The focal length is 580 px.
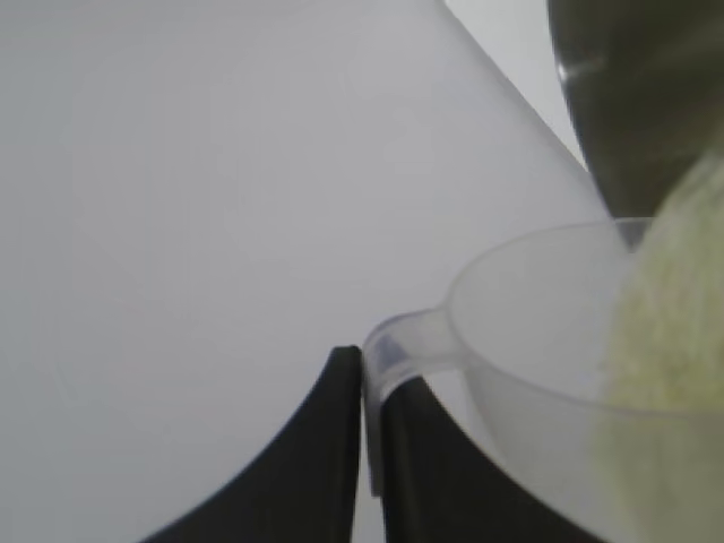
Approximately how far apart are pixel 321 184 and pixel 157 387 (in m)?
0.19

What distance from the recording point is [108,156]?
0.47m

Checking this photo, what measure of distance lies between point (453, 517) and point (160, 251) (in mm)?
416

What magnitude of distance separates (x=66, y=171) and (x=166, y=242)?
105mm

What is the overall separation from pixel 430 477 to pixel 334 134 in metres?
0.44

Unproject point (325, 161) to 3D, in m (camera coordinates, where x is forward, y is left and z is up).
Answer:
(0.478, 0.036, 0.078)

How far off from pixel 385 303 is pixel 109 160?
0.831 feet

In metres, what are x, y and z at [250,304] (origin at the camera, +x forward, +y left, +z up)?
(0.427, 0.087, -0.035)

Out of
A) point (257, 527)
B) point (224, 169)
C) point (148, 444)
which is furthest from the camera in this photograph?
point (224, 169)

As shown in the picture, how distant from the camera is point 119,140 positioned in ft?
1.58

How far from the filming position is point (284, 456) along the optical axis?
0.08 metres

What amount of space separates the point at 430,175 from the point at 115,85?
0.927 feet

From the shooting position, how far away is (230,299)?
429 mm

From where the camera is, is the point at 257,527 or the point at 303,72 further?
the point at 303,72

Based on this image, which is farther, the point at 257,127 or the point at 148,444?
the point at 257,127

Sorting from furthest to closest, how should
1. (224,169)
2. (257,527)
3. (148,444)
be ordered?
1. (224,169)
2. (148,444)
3. (257,527)

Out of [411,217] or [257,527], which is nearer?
[257,527]

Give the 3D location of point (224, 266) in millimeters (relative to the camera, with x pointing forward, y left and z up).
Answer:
(440, 109, -7)

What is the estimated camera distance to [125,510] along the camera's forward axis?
387 millimetres

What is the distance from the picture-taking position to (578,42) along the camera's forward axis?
0.622ft

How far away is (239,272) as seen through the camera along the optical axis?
43.8 cm

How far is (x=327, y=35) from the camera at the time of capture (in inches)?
21.32

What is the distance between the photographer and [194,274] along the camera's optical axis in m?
0.44
